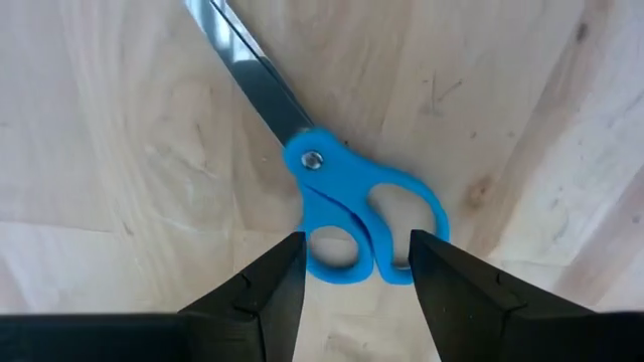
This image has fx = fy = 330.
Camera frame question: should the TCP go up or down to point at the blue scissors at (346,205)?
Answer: Up.
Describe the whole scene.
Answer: A pair of blue-handled scissors with metal blades lies closed on a pale wooden surface with visible grain and a few dark marks. The blades point toward the top left, and their tips are out of view. Two black gripper fingers reach in from the bottom corners, close to the handles.
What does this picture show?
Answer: A pair of scissors with blue handles lies on a light wooden surface, with two black gripper fingers in front of it.
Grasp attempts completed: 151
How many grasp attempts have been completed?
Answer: 151 grasp attempts have been completed.
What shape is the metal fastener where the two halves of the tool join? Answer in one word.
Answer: Round
